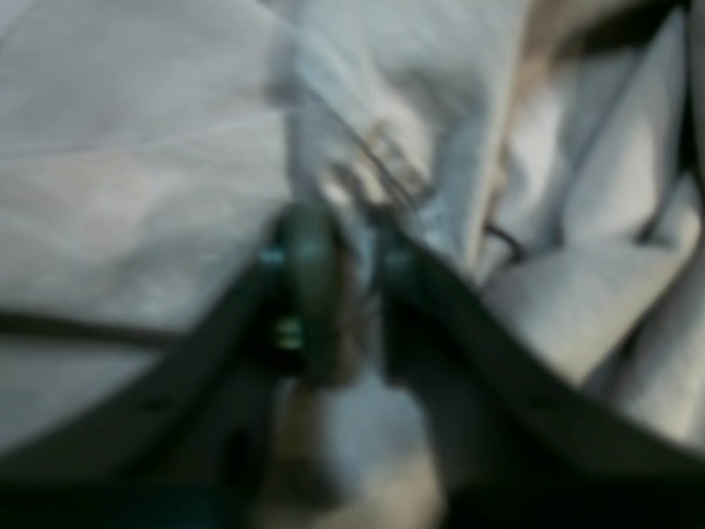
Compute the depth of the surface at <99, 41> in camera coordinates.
10.7cm
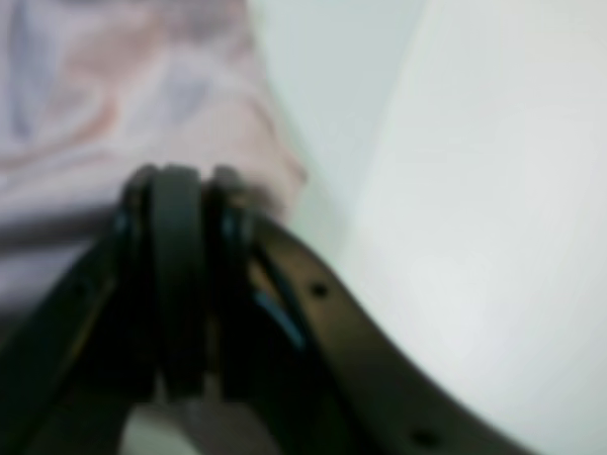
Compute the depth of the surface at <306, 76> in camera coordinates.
29.5cm
